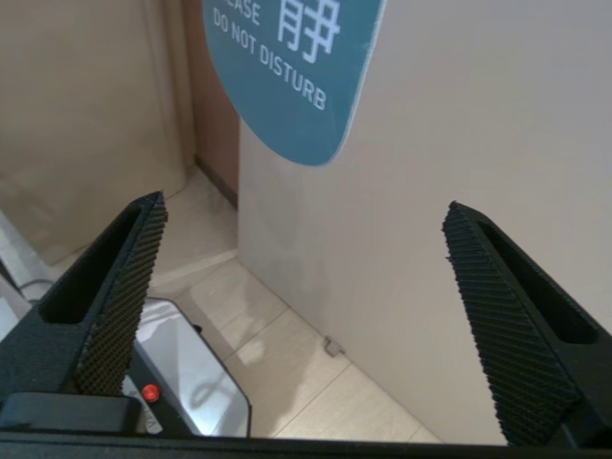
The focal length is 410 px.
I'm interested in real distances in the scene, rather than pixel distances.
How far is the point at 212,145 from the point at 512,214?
2.434 ft

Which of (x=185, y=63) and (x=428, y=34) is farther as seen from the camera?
(x=185, y=63)

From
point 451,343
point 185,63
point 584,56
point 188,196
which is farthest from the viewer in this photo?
point 188,196

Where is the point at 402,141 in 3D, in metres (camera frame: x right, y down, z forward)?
(0.096, -0.089, 0.428)

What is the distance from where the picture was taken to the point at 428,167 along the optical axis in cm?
42.5

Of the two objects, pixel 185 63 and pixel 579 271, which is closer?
pixel 579 271

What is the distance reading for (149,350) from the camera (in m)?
0.66

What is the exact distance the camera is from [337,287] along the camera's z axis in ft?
2.34

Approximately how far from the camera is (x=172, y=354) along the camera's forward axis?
654 millimetres

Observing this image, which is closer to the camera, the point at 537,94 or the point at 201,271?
the point at 537,94

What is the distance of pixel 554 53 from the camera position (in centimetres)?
28.7

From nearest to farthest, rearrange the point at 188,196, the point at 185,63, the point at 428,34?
the point at 428,34 → the point at 185,63 → the point at 188,196

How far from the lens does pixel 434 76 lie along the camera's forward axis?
14.18 inches

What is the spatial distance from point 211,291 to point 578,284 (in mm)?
712

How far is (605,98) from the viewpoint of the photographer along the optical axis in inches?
11.14

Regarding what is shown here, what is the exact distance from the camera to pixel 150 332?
670 millimetres

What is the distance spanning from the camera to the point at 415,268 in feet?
1.77

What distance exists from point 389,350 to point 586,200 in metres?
0.46

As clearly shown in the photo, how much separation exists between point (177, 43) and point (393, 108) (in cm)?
57.2

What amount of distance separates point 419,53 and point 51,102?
2.080 ft

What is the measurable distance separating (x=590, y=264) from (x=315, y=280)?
1.482 ft

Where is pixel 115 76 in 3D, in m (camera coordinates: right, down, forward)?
(-0.356, -0.286, 0.738)

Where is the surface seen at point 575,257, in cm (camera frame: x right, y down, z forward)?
(22.5, 2.3, 36.7)
